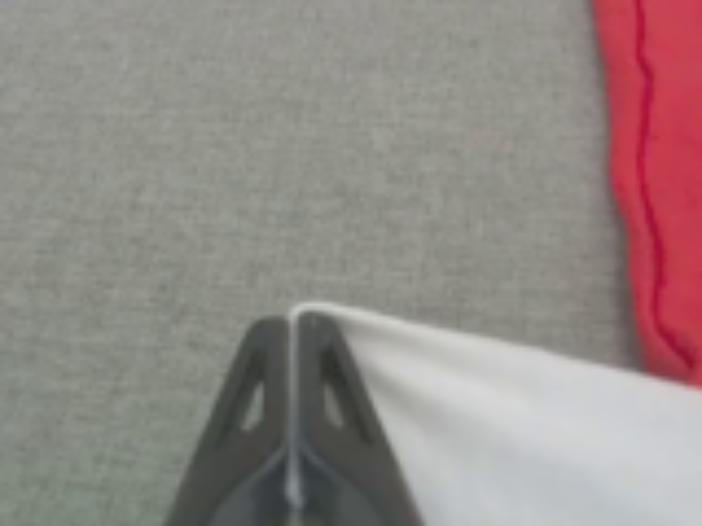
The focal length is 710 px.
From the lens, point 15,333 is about 13.8 centimeters away.
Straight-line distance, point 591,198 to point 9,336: 12.3 centimeters.
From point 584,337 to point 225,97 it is 10.7 centimeters.
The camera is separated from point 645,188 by 15.4 centimeters.
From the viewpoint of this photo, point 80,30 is 21.4 centimeters away.
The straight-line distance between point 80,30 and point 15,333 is 11.6 centimeters.
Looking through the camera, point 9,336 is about 13.8 centimeters away.
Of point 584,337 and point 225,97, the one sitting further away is point 225,97.
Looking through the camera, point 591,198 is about 15.4 centimeters away.
